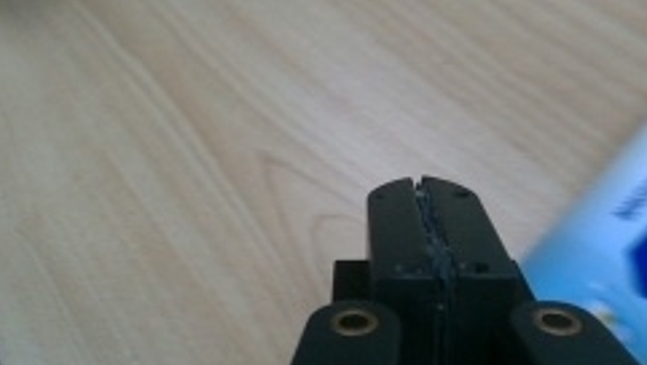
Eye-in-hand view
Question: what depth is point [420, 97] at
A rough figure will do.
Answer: 0.19 m

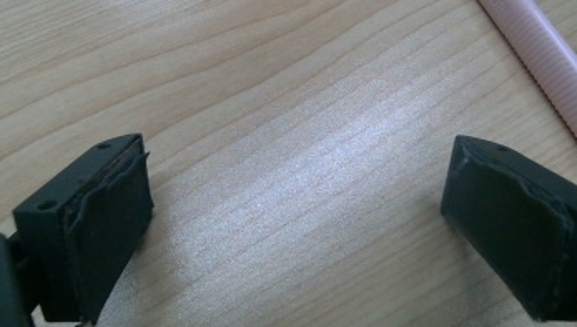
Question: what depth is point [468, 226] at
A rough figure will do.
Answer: 0.09 m

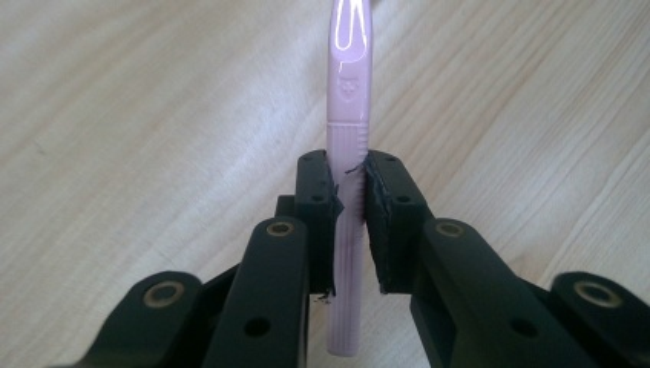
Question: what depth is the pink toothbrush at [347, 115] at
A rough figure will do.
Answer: 0.09 m

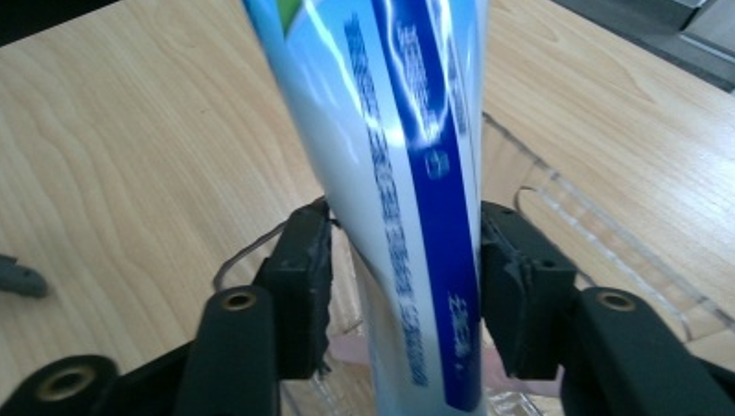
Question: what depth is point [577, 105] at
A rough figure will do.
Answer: 0.28 m

